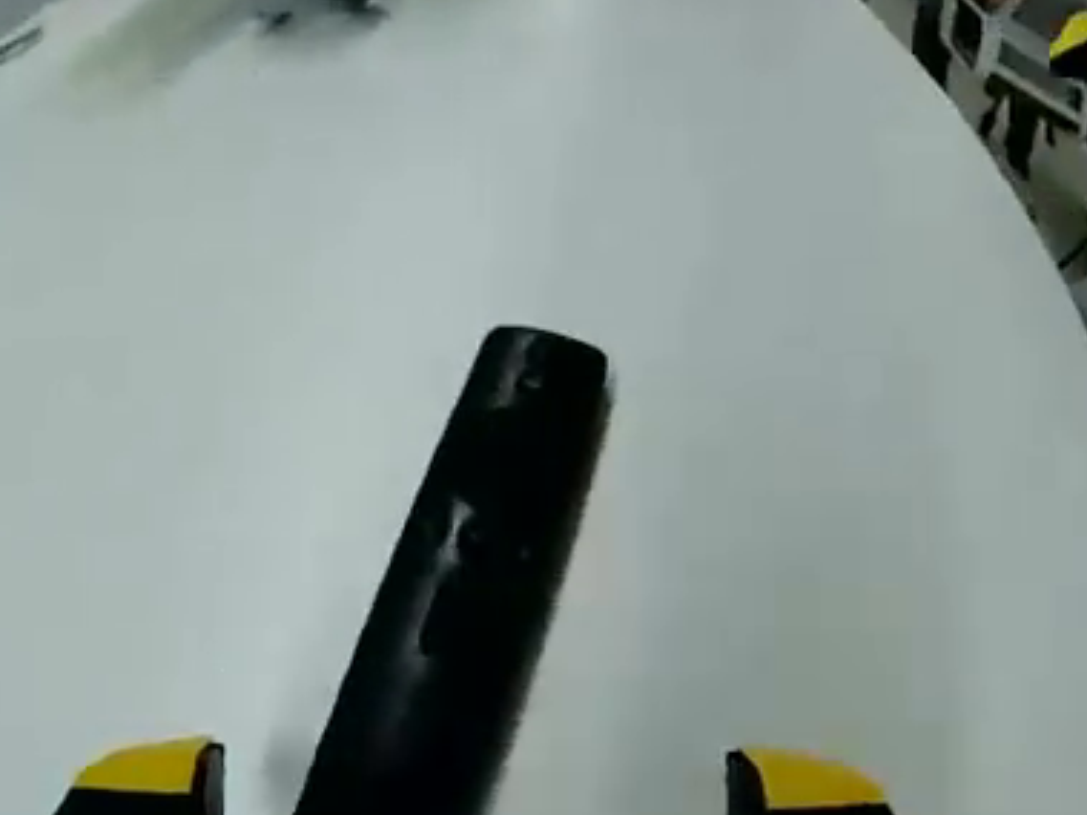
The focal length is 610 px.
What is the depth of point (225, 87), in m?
0.297
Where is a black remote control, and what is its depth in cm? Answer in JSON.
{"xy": [437, 678], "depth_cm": 13.0}
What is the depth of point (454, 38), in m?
0.309
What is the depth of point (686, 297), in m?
0.201
